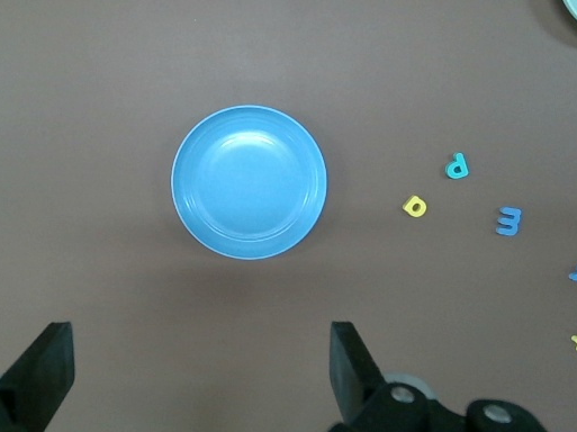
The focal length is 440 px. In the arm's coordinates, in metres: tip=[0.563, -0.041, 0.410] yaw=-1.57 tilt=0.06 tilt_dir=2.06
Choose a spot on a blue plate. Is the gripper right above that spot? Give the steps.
Blue plate: pixel (248, 168)
Where the gripper would land: (240, 177)
Gap right in the image ~ 0.011 m
Gap up in the image ~ 0.012 m
Image right, in the arm's axes = (cos(yaw), sin(yaw)) = (cos(-1.57), sin(-1.57)) = (0.001, -1.000)
Image up, in the arm's axes = (-sin(yaw), cos(yaw)) = (1.000, 0.001)
Move = gap right * image right + gap up * image up = 0.011 * (0.001, -1.000) + 0.012 * (1.000, 0.001) = (0.012, -0.011) m
Target = tip + move = (0.563, -0.041) + (0.012, -0.011) = (0.575, -0.052) m
Distance to move = sqrt(0.012**2 + (-0.011)**2) = 0.016 m
Lined up (within 0.02 m)? 0.016 < 0.02, so yes
